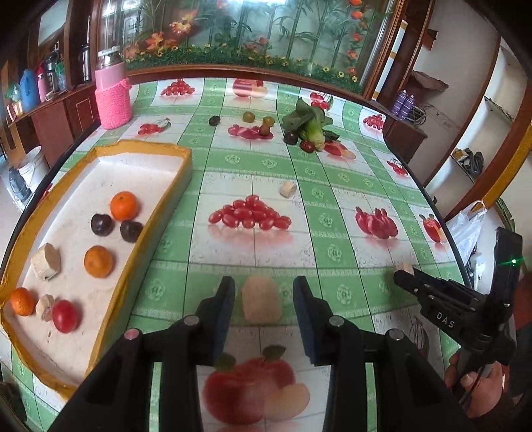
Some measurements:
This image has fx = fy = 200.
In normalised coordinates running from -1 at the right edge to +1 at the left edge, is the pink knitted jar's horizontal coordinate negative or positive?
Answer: positive
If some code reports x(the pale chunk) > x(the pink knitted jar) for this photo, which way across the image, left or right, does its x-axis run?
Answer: right
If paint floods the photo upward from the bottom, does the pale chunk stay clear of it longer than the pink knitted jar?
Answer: no
